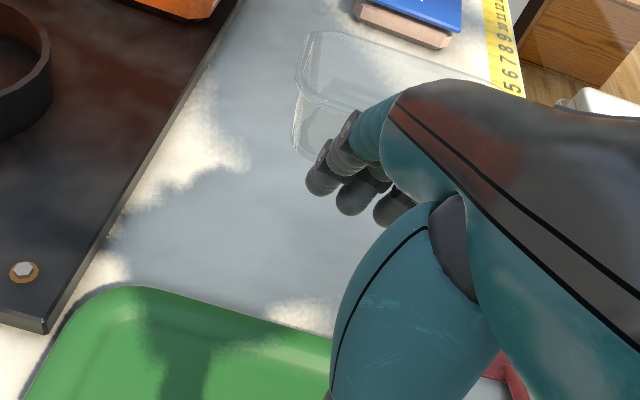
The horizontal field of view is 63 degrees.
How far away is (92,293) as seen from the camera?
263 mm

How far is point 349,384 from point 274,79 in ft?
1.148

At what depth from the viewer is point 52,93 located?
31.6 cm

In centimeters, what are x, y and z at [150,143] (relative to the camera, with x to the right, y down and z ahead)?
(-10.3, -3.4, 31.9)

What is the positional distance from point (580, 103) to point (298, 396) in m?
1.841

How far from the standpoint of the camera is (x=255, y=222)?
0.321 m

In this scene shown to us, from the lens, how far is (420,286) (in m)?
0.088

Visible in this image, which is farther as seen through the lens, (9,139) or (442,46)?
(442,46)

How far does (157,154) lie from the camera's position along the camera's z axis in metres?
0.335

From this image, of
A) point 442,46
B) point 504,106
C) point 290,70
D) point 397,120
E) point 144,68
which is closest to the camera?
point 504,106

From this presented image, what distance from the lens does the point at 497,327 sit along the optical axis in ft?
0.253

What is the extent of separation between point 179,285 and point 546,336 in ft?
0.785

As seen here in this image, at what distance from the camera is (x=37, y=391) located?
204 mm

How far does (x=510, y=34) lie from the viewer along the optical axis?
60.0cm

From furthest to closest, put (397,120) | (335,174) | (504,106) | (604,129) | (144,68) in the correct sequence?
(144,68) > (335,174) > (397,120) > (504,106) > (604,129)

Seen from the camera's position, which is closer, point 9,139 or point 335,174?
point 335,174

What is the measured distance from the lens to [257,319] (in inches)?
9.82

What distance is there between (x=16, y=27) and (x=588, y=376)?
1.217ft

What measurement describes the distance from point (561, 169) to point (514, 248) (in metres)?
0.012

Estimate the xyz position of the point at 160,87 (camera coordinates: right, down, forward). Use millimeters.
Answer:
(-108, -76, 355)

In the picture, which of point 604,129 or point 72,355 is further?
point 72,355

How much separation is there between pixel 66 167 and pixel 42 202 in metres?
0.027

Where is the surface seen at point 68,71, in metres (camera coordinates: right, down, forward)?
(-0.163, -0.083, 0.340)
